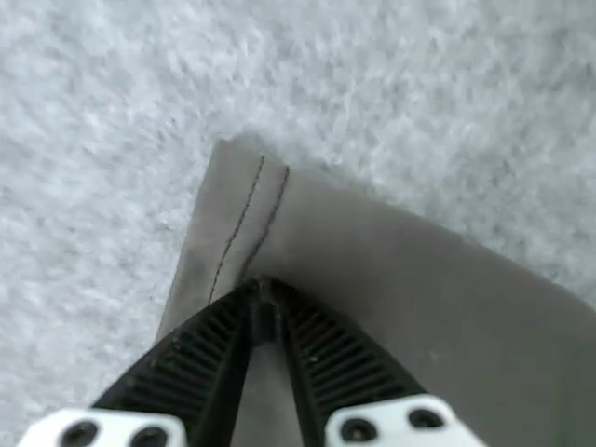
<question>farther from camera: point x=201, y=87 or point x=577, y=365?
[1] point x=201, y=87 [2] point x=577, y=365</question>
<answer>[2] point x=577, y=365</answer>
<question>What's the camera's distance to point x=99, y=170?
[1] 10.7 cm [2] 6.5 cm</question>
<answer>[1] 10.7 cm</answer>
<question>In this picture, how far from the camera is point x=436, y=181?
[1] 16.2 cm [2] 11.1 cm [3] 7.6 cm [4] 23.7 cm</question>
<answer>[2] 11.1 cm</answer>
<question>How far back from the lens is point x=276, y=266?
[1] 6.4 cm [2] 12.4 cm</question>
<answer>[2] 12.4 cm</answer>
<question>Between point x=60, y=232 and point x=201, y=87, what's the distance?
[1] 10.2 cm [2] 5.3 cm [3] 2.8 cm</question>
<answer>[2] 5.3 cm</answer>
